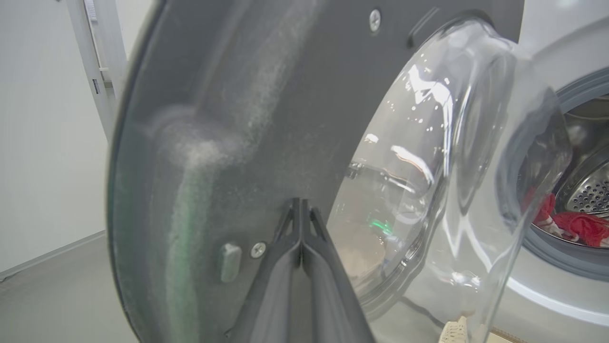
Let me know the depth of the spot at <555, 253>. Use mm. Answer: Estimated at 349 mm.
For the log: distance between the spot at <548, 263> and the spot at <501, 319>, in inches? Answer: Approximately 5.6 in.
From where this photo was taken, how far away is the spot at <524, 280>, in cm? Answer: 37.8 cm or so.
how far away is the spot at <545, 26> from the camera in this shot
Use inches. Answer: The spot at <545, 26> sits about 10.5 in away.
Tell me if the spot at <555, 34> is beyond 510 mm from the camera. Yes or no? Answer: No.
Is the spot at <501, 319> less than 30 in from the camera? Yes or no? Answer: Yes.
